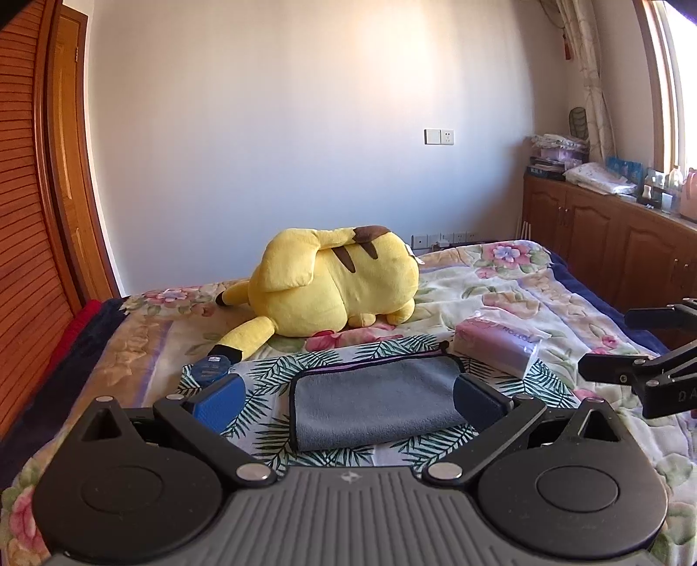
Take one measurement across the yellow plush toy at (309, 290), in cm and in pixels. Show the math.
Actual span: about 22.3 cm
Edge pixels: (294, 228), (319, 331)
Span in the image = sqrt((319 - 294)^2 + (331 - 228)^2) = 106 px
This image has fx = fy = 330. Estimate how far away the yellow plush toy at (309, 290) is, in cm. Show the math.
Distance = focal length * actual span / span in the image = 330 * 22.3 / 106 = 69.4 cm
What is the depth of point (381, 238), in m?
0.708
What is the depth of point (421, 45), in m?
1.265
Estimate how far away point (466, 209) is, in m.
1.713
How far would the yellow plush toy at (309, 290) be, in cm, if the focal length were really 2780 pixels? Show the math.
Distance = focal length * actual span / span in the image = 2780 * 22.3 / 106 = 584.8 cm
